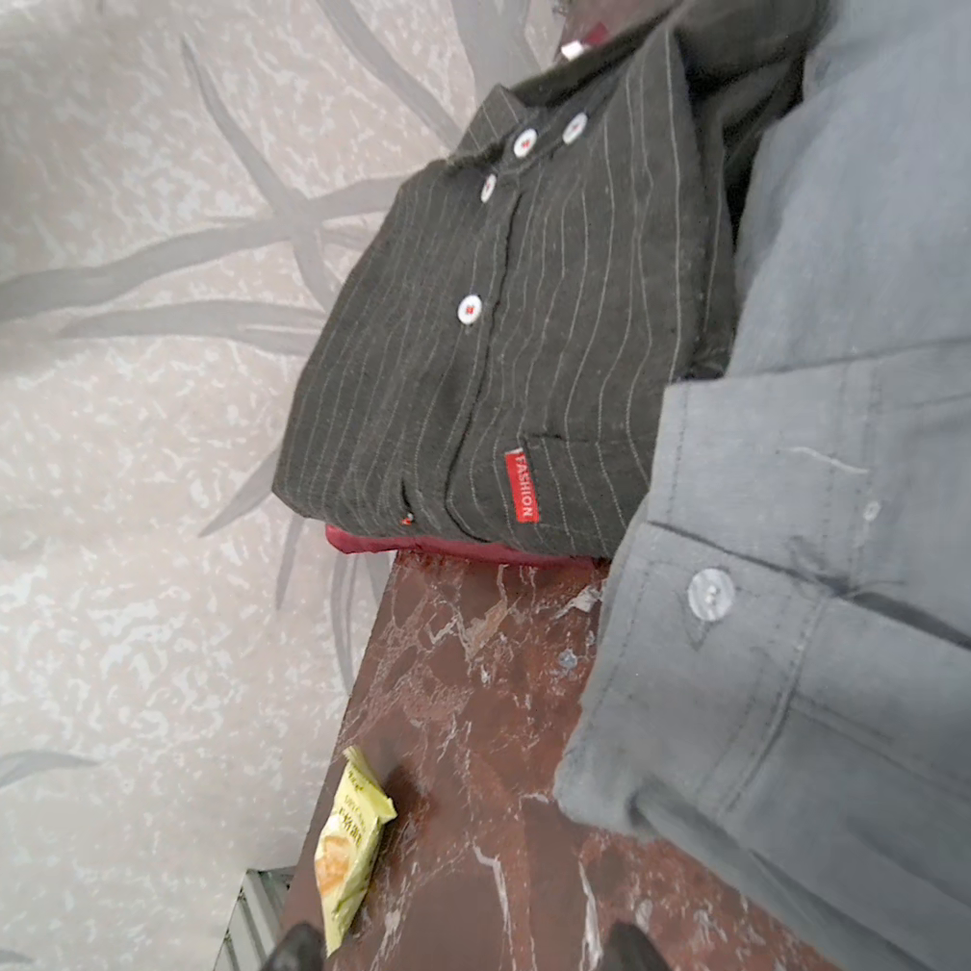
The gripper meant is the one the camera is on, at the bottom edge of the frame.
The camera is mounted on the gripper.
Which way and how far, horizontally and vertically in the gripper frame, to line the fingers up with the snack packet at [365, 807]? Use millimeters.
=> It's 41 millimeters left and 154 millimeters down in the gripper's frame.
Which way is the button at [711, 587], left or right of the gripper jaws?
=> Right for the button at [711, 587].
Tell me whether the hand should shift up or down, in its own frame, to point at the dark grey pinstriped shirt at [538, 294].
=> You'd move up.
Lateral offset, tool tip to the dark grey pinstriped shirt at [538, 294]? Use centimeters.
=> 3.5 centimeters right, approximately.
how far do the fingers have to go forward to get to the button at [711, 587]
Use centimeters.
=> 7.4 centimeters or so.
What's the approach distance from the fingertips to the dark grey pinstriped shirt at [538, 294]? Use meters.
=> 0.202 meters in the pointing direction.
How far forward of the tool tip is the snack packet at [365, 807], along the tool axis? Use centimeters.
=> 18.2 centimeters.
